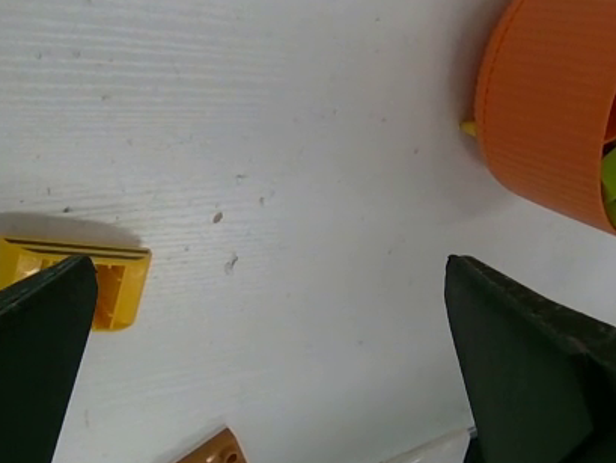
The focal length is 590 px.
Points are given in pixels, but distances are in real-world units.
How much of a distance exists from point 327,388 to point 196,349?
107mm

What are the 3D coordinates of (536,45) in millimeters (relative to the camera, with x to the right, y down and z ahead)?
(116, -94, 297)

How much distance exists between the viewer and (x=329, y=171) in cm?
31.1

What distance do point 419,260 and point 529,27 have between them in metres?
0.15

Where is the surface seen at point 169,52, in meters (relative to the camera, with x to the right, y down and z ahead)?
(-0.057, -0.074, 0.238)

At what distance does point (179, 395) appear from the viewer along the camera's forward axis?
0.31 metres

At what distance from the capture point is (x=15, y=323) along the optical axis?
10.8 cm

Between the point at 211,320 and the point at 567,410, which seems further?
the point at 211,320

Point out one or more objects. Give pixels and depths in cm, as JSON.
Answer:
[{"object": "bowl", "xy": [548, 98], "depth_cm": 29.1}]

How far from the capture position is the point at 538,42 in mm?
296

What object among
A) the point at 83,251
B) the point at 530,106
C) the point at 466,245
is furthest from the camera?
the point at 466,245

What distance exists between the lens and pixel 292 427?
1.212ft

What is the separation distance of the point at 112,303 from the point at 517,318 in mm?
180

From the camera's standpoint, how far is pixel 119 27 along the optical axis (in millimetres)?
223

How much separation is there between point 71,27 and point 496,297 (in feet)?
0.59

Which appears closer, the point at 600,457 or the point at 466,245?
the point at 600,457

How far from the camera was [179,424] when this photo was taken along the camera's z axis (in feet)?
1.03

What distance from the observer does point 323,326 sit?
13.84 inches
